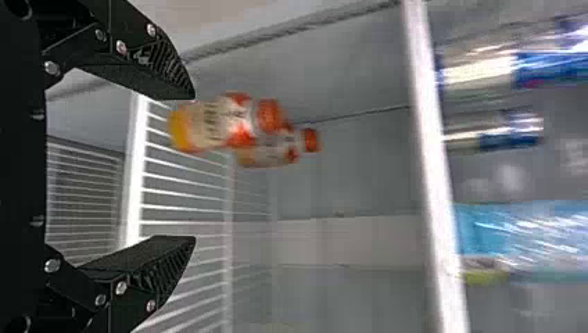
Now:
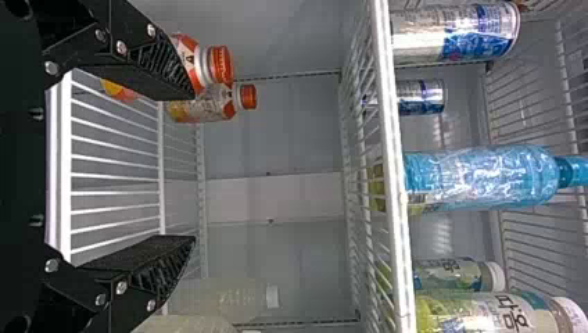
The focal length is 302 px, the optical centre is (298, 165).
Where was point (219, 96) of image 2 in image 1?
[280, 142]
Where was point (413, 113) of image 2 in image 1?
[500, 147]
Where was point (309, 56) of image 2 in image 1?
[375, 94]
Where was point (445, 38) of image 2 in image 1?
[515, 63]
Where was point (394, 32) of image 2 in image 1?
[444, 66]
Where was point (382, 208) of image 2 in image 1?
hidden
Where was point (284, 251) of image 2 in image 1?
[357, 301]
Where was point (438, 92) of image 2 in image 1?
[531, 122]
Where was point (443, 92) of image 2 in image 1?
[538, 121]
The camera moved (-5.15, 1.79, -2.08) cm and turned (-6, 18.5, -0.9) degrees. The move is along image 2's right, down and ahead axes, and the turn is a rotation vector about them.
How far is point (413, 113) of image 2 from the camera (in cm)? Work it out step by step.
Same point in image 1: (500, 147)
Lens distortion: small
Corrected for the turn = (500, 147) rotated by (6, -18.5, 0.9) degrees = (382, 122)
Parallax in x = 382 − 413 = -31 px
Pixels from centre = 382 − 298 = 84 px
Depth = (focal length × move right − pixels from centre × move ahead) ÷ parallax = (302 × (-5.15) − 84 × (-2.08)) ÷ (-31) = (-1555.3 − (-174.72)) ÷ (-31) = -1380.58 ÷ (-31) = 44.5 cm
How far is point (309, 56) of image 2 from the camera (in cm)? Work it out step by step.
Same point in image 1: (375, 94)
Lens distortion: small
Corrected for the turn = (375, 94) rotated by (6, -18.5, 0.9) degrees = (278, 63)
Parallax in x = 278 − 309 = -31 px
Pixels from centre = 278 − 298 = -20 px
Depth = (focal length × move right − pixels from centre × move ahead) ÷ parallax = (302 × (-5.15) − (-20) × (-2.08)) ÷ (-31) = (-1555.3 − 41.6) ÷ (-31) = -1596.9 ÷ (-31) = 51.5 cm
